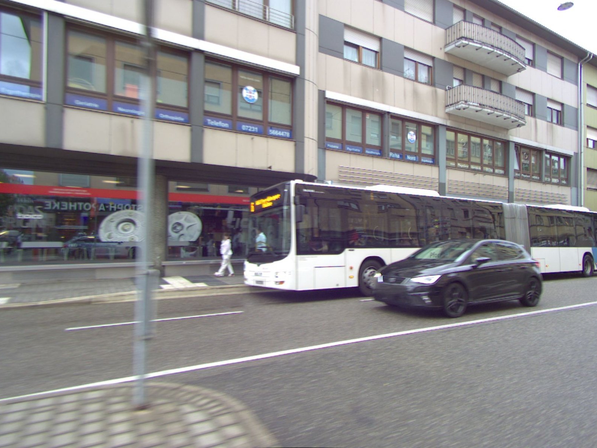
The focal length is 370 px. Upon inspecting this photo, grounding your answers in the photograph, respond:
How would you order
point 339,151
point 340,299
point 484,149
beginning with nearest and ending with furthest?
point 340,299, point 339,151, point 484,149

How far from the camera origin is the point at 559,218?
61.0 ft

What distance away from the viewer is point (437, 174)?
18.4 metres

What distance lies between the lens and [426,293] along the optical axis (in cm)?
697

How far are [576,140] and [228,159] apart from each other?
25.9 m

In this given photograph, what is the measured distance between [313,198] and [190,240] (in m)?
5.53

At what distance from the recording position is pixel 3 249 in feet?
32.8

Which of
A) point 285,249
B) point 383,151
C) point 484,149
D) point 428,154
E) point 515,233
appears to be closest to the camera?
point 285,249

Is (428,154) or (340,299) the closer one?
(340,299)

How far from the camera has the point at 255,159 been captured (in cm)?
1214

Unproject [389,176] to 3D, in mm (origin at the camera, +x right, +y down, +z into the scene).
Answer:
(4148, -2068, 16763)

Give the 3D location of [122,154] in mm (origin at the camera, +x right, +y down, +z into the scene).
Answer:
(-4845, -1836, 10176)

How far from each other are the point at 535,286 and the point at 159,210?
1054 cm

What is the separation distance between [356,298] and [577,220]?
51.4 feet

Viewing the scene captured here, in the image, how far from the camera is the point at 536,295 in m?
8.03

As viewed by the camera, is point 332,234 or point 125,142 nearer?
point 332,234

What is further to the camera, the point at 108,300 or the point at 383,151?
the point at 383,151

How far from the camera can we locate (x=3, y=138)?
894cm

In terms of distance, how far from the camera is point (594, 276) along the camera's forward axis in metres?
14.8

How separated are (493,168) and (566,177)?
7657 millimetres

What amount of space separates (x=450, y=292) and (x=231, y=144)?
7975 millimetres

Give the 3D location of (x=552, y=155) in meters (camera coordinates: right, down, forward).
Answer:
(18.33, -4.77, 26.36)

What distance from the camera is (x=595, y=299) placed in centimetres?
891
